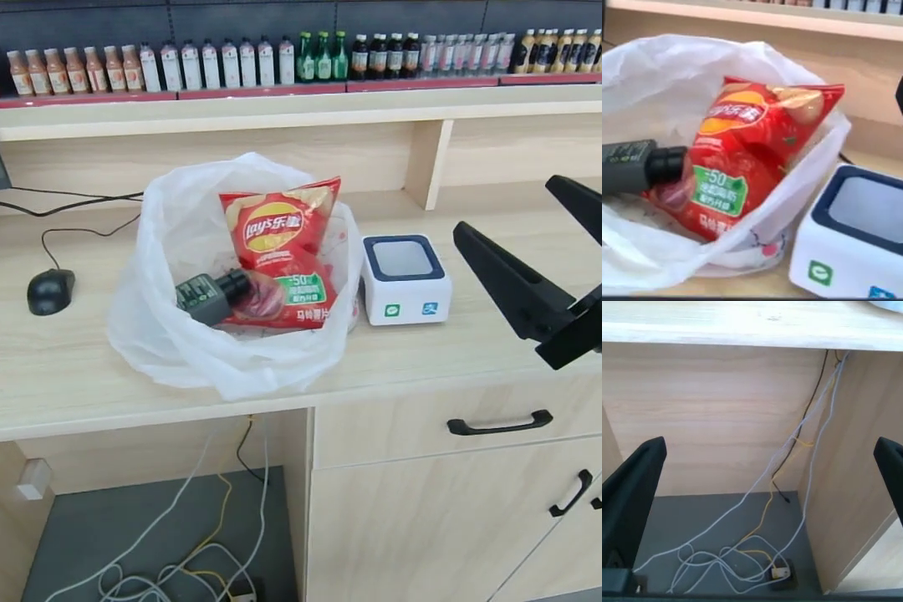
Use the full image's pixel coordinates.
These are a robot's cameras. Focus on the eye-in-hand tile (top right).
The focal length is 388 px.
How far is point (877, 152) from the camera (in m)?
0.529
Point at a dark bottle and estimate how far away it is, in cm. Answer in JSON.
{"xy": [623, 165], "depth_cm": 39.5}
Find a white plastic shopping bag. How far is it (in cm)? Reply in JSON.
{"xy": [629, 244], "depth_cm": 30.9}
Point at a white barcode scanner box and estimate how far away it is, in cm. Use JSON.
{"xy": [864, 234], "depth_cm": 29.1}
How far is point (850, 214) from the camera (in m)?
0.310
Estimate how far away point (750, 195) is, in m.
0.344
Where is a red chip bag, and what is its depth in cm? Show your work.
Position in the image: (752, 157)
Edges: (686, 227), (786, 86)
Size in the image = sqrt((786 - 686)**2 + (227 - 86)**2) = 173 px
Real size ~ 17.3 cm
Depth = focal length * real size / size in the image = 388 * 17.3 / 173 = 38.8 cm
